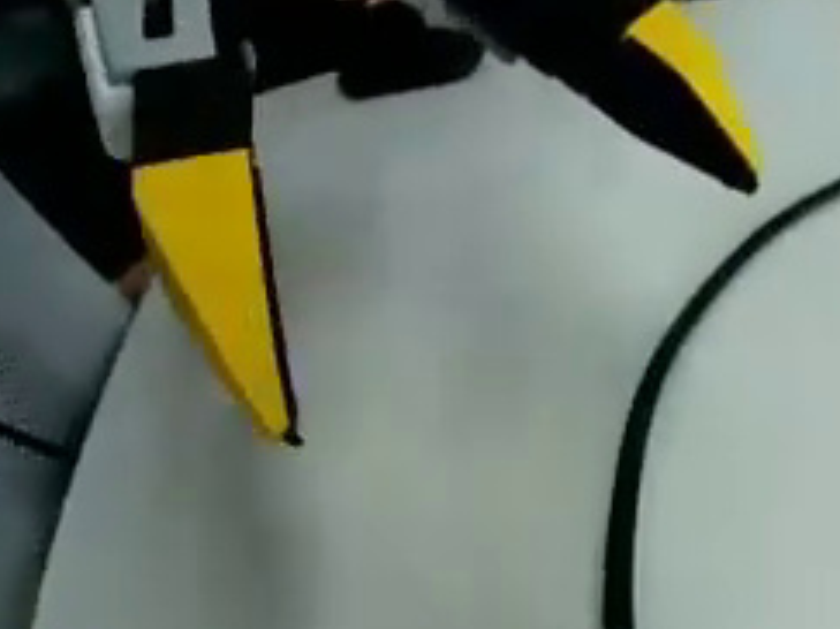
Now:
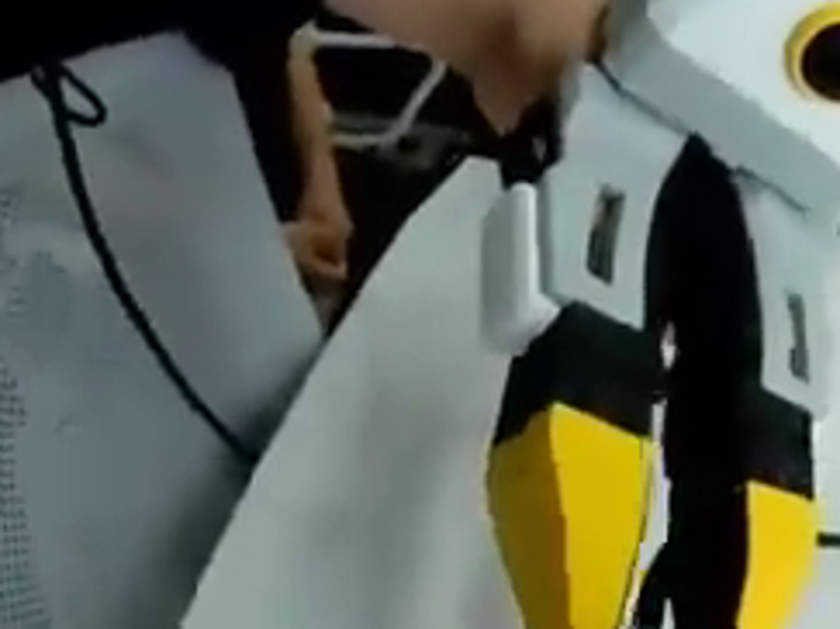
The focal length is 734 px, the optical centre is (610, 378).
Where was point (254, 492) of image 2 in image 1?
[77, 485]
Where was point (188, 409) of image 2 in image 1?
out of view
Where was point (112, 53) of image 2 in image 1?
out of view
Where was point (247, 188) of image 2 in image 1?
[1, 197]
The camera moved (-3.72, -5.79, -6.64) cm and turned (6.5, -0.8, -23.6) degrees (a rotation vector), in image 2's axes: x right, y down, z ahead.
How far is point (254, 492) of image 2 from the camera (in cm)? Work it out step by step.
In image 1: (77, 485)
Lens distortion: too large to triangulate
Estimated depth ≈ 26.5 cm
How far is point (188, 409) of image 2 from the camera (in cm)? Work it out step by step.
In image 1: out of view, so can't triangulate
Estimated depth ≈ 25.9 cm
